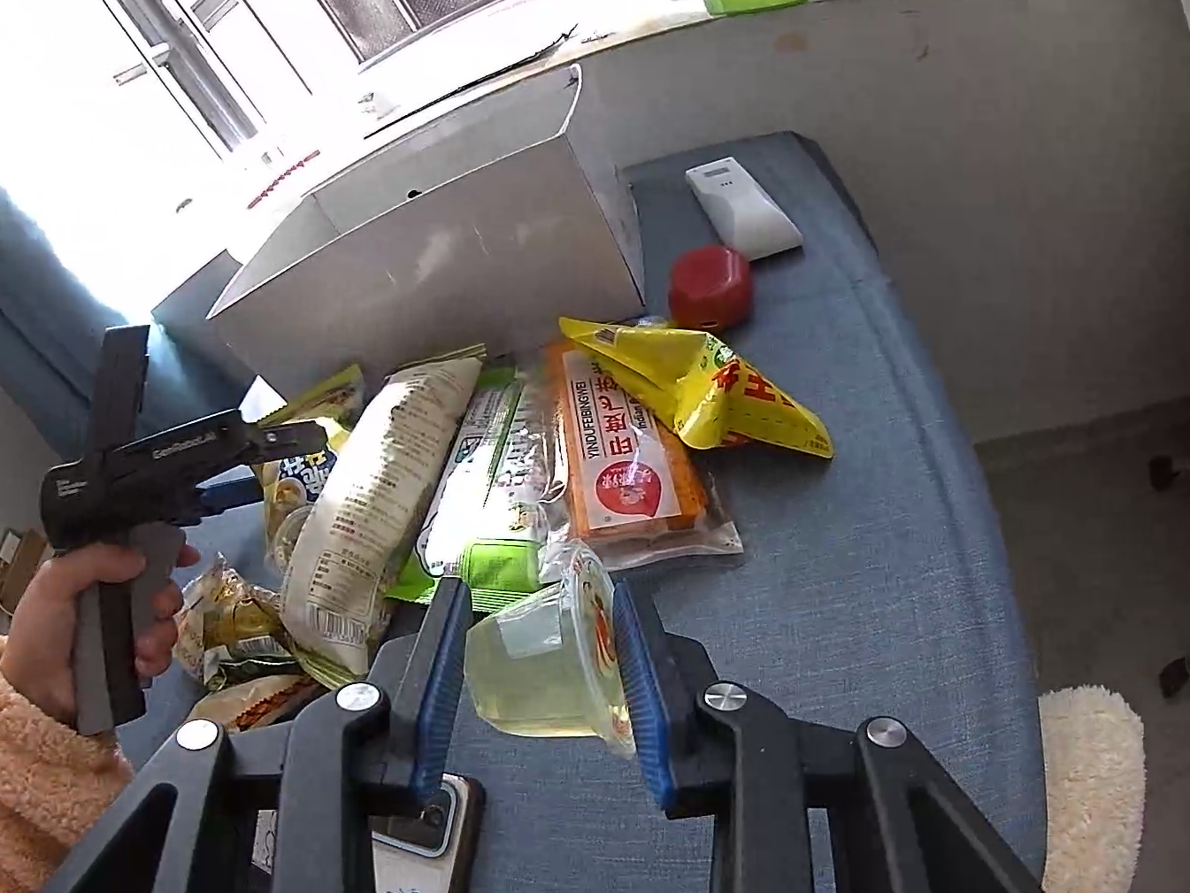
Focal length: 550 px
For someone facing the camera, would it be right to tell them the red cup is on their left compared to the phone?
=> yes
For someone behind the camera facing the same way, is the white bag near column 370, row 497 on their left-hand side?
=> yes
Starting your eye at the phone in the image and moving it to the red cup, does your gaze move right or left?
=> right
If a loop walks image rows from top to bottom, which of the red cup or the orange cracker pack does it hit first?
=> the red cup
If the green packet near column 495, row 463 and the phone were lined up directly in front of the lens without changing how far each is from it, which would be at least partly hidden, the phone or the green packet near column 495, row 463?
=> the green packet
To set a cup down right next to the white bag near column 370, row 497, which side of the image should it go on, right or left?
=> left
